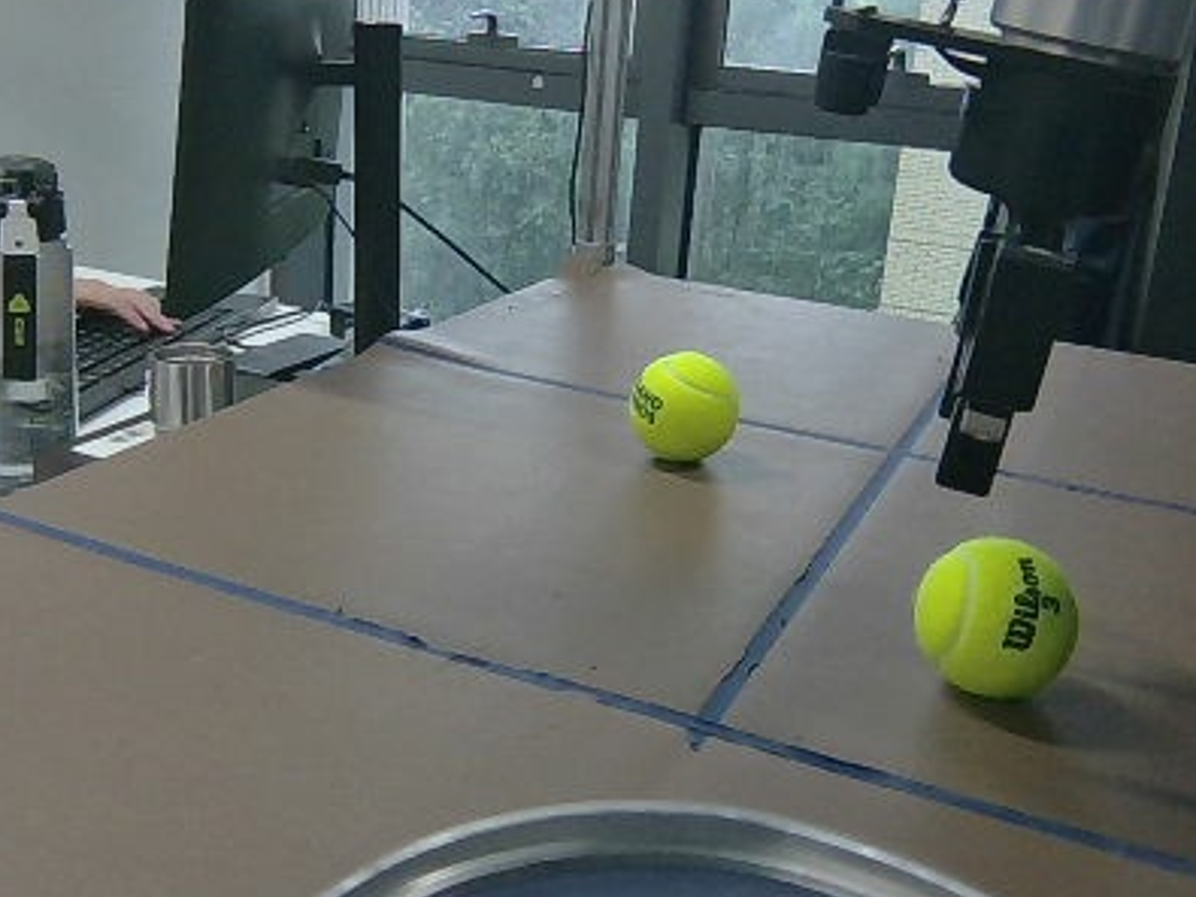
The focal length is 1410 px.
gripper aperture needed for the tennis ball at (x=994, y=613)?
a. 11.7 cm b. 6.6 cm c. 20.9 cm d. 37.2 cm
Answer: b.
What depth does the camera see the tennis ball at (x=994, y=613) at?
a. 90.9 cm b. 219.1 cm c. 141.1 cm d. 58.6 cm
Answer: d.
